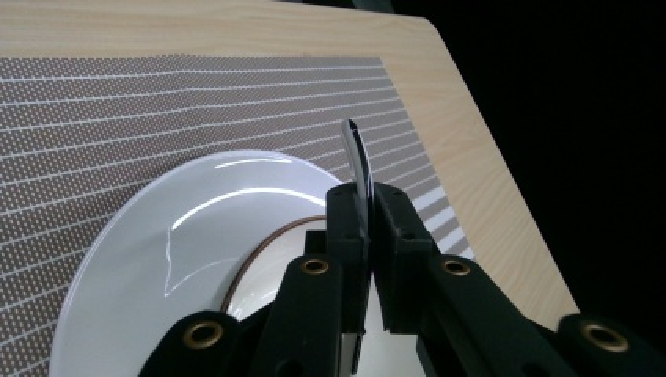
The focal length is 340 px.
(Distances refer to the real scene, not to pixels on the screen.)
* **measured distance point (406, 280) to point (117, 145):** 17.2 cm.
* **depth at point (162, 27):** 22.0 cm.
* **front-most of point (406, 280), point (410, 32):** Point (406, 280).
